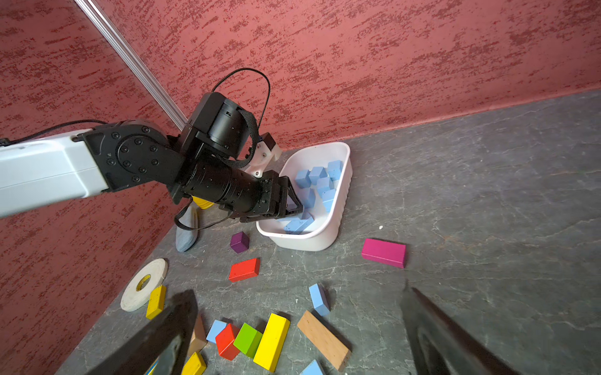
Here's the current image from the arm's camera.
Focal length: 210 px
How far is it from the fingertips to the white tub seen at (320, 235)? Tell me briefly. 258mm, roughly.
What forward distance along the gripper's pointing direction separates the fingertips from the pink block seen at (382, 252)? Tell me briefly. About 181mm along the axis.
Tell me how far into the scene the blue block seen at (318, 296) sits, measured from the camera. Tell me briefly. Around 303mm.
In which lateral direction, left or right, does the blue block seen at (318, 296) sit relative to the gripper? Answer in a sentence. It's right for the blue block seen at (318, 296).
